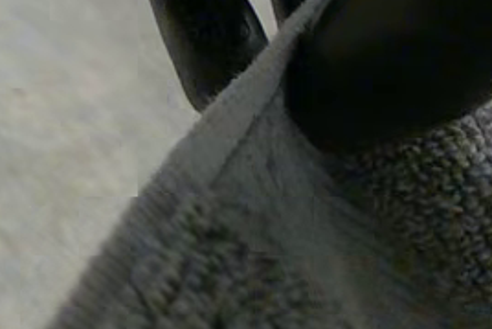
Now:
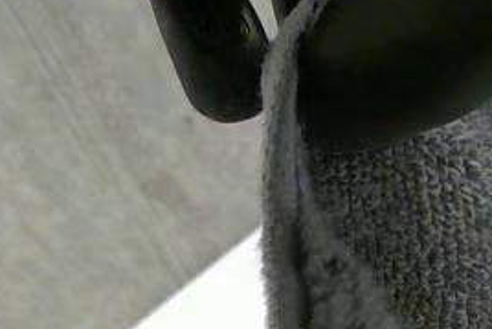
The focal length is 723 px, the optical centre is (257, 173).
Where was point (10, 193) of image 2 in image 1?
[122, 206]
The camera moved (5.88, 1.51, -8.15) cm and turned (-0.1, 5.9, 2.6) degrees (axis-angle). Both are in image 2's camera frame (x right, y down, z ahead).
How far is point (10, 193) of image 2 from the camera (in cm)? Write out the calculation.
In image 1: (122, 206)
Lens distortion: small
Corrected for the turn = (122, 206) rotated by (0.1, -5.9, -2.6) degrees = (45, 214)
Shift in x = 45 - 10 = 35 px
Pixels from centre = 45 - 257 = -212 px
Depth = (focal length * move right - pixels from centre * move ahead) / shift = (723 * 5.88 - (-212) * (-8.15)) / 35 = (4251.24 - 1727.8) / 35 = 2523.44 / 35 = 72.1 cm
